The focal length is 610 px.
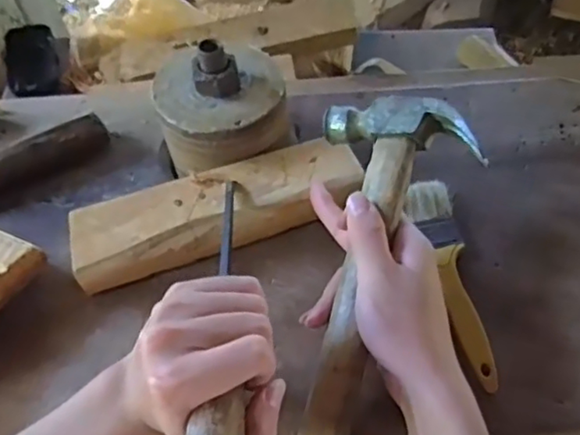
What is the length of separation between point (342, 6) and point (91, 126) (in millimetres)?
320

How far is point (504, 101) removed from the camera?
559mm

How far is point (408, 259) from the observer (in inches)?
14.66

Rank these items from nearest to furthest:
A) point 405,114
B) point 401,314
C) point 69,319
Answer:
point 401,314 < point 405,114 < point 69,319

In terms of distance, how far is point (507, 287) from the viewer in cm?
44.3

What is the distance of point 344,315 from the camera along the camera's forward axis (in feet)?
1.255

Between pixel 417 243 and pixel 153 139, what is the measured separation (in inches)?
11.07

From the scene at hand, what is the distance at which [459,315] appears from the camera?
417 mm

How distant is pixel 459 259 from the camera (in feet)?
1.494

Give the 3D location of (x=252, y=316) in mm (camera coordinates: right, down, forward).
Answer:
(-18, 54, 328)

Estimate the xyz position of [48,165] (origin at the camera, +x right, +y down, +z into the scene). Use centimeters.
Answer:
(-19.3, -4.0, 53.0)

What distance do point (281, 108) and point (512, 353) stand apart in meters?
0.254

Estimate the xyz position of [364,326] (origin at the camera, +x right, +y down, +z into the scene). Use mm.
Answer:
(47, 67, 362)

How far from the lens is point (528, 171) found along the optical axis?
508 millimetres

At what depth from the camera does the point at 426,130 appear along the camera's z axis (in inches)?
16.27

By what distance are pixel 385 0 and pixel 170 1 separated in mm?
1013

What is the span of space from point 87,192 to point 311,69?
0.970 ft

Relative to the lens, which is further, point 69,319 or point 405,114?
point 69,319

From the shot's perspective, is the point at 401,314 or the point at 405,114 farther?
the point at 405,114

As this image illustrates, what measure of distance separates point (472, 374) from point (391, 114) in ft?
0.614

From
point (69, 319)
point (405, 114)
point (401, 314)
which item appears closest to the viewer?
point (401, 314)

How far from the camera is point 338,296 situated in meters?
0.393
